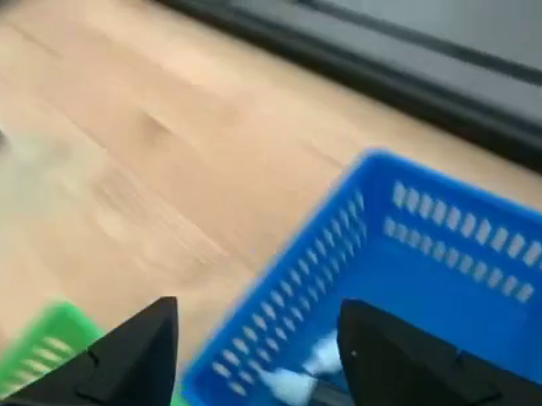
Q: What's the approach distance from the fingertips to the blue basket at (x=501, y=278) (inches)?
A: Roughly 3.7 inches.
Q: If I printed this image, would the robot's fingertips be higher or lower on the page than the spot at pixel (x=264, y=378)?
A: The robot's fingertips are higher in the image.
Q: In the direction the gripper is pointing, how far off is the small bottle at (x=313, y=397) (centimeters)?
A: About 6.5 centimeters along the axis.
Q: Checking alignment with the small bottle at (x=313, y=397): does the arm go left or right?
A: Should be right.
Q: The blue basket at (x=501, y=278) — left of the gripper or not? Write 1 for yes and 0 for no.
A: 0
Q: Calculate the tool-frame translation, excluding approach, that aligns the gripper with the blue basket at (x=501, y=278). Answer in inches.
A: Move 5.1 inches right and 1.4 inches down.
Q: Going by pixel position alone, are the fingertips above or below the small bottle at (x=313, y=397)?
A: The fingertips appear above the small bottle at (x=313, y=397) in the image.
